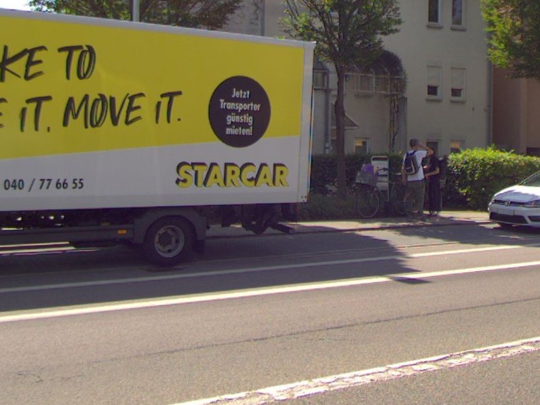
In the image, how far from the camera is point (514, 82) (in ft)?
89.6

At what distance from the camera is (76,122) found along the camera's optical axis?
30.3ft

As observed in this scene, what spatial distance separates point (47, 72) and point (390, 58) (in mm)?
17424

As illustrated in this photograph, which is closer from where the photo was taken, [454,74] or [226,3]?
[226,3]

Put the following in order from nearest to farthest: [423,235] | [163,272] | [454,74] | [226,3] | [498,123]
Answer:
1. [163,272]
2. [423,235]
3. [226,3]
4. [454,74]
5. [498,123]

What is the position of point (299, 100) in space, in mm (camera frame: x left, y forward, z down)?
(-479, 10812, -1605)

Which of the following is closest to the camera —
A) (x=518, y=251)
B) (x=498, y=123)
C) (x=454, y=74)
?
(x=518, y=251)

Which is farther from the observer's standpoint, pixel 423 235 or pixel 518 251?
pixel 423 235

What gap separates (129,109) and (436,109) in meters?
18.8

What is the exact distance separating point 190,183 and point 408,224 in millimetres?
6378

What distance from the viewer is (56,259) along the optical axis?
403 inches

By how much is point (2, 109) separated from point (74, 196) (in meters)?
1.45

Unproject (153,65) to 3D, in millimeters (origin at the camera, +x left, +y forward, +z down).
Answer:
(1675, 9574, -1897)

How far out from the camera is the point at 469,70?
26436 mm

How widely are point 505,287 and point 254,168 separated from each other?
14.6 ft

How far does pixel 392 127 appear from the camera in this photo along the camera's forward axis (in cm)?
2502

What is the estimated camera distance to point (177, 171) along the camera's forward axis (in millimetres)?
9998

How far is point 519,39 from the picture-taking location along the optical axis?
73.6ft

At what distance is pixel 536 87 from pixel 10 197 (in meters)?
24.6

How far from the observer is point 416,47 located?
83.9ft

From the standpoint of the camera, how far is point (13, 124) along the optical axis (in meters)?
8.86

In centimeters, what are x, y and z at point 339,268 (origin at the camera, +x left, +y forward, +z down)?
(-96, 923, 87)

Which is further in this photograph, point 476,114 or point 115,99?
point 476,114
